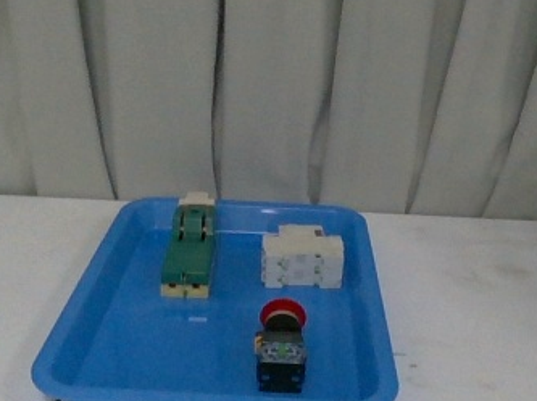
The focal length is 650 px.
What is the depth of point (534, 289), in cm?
62.3
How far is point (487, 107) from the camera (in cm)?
66.9
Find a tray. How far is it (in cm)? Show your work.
Position in the image: (126, 343)
Endpoints: (71, 296), (386, 321)
Apparent size = √((386 - 71)² + (321 - 296)²) = 316 px
True size ≈ 25.8 cm
Depth = focal length · true size / apparent size = 650 · 25.8 / 316 = 53.1 cm
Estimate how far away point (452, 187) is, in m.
0.728
